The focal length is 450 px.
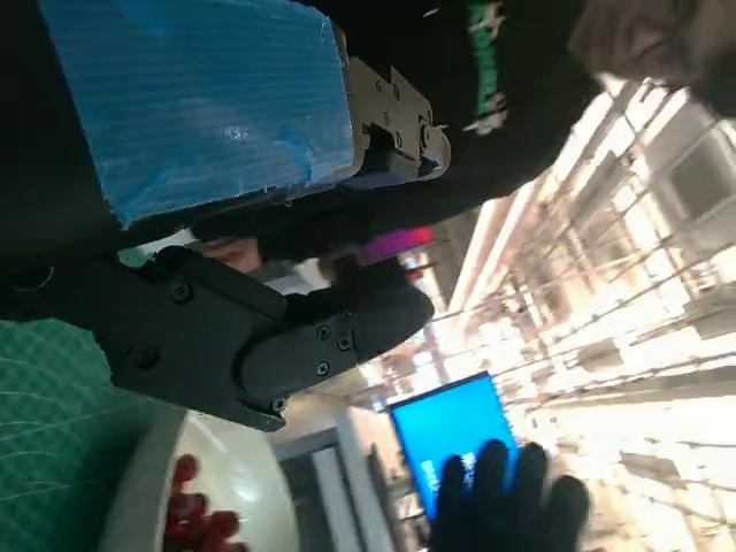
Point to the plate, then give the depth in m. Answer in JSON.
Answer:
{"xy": [247, 484], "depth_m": 0.454}

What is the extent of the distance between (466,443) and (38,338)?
142.0cm

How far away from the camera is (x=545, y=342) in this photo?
17.927 ft

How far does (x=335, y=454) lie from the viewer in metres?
1.41

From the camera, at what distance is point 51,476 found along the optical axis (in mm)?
250

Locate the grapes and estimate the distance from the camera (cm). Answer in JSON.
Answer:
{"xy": [190, 523], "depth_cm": 31.5}

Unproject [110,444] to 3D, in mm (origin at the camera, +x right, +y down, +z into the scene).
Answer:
(-178, 115, 311)

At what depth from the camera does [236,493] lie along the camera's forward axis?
0.45 m

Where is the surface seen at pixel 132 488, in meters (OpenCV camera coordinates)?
(-0.147, 0.132, 0.281)

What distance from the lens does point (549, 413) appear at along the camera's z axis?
5.38 metres

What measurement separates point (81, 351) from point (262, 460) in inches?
8.74

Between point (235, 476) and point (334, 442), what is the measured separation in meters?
1.06

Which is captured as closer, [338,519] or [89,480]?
[89,480]

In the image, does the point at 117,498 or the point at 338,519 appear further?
the point at 338,519

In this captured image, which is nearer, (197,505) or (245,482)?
(197,505)

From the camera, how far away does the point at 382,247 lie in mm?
2324

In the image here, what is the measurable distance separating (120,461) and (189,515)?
62 mm

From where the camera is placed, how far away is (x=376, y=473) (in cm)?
150.5

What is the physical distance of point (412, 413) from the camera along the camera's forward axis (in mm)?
1507
